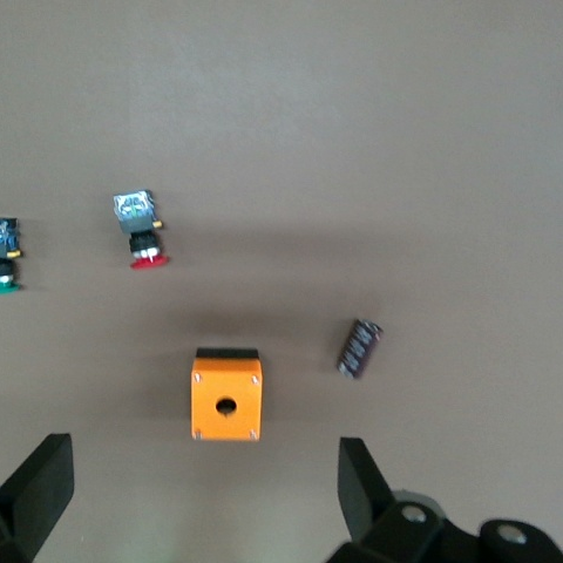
Query: Is the orange box at (228, 374) less than 40cm from the gripper's fingertips?
Result: Yes.
